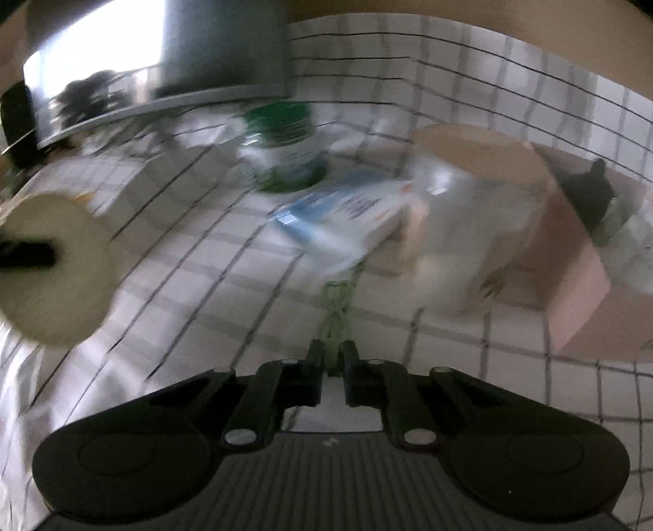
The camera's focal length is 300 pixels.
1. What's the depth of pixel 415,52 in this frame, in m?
0.277m
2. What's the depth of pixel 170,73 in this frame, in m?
0.266m
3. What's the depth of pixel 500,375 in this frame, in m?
0.155m
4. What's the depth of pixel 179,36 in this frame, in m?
0.229m
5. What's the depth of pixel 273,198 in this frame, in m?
0.262m
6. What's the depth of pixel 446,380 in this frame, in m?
0.081m
